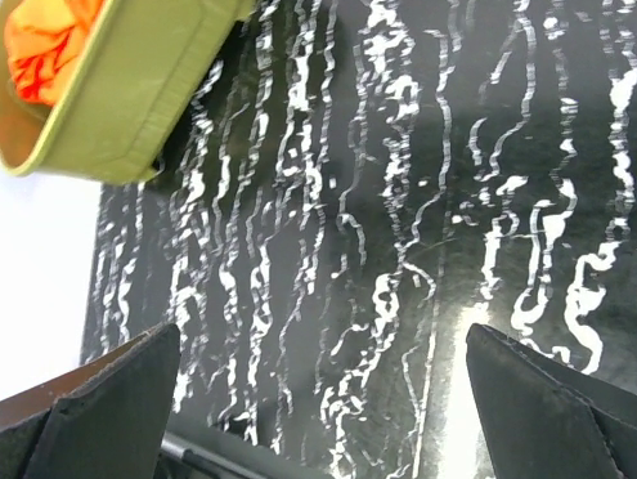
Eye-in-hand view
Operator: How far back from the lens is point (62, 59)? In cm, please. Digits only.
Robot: 67.8
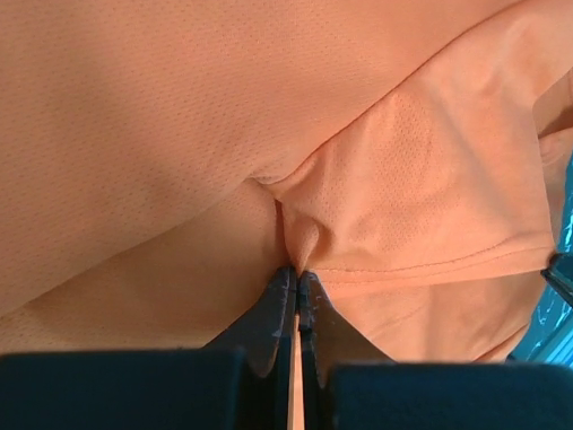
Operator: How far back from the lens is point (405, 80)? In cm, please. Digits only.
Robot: 13.8
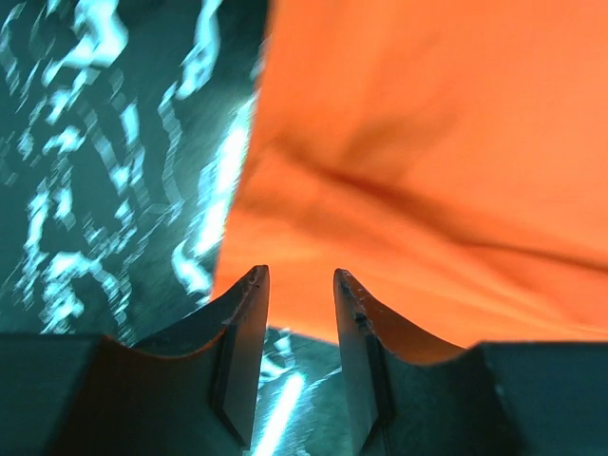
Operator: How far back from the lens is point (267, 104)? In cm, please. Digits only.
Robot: 18.9
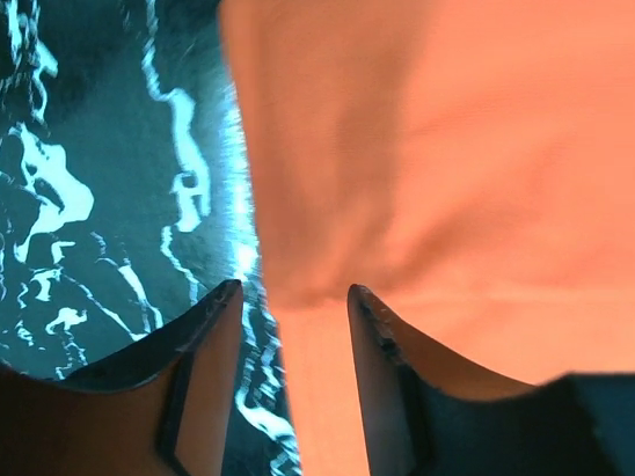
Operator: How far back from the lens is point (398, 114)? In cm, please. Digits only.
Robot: 14.6
